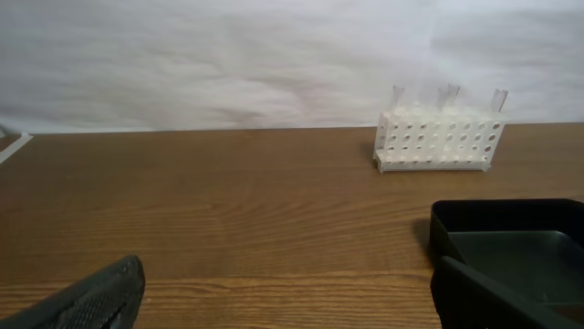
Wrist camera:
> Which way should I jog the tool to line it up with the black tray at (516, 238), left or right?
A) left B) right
B
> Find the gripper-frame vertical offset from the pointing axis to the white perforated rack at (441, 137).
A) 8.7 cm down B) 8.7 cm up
A
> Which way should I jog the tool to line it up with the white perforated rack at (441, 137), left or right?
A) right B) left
A
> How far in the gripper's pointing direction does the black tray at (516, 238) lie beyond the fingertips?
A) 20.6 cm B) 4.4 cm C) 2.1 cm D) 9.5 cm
A
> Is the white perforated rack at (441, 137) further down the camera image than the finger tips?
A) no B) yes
A
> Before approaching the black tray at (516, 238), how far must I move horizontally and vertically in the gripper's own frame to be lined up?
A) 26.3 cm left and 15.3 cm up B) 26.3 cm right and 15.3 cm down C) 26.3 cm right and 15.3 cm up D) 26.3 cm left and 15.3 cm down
B
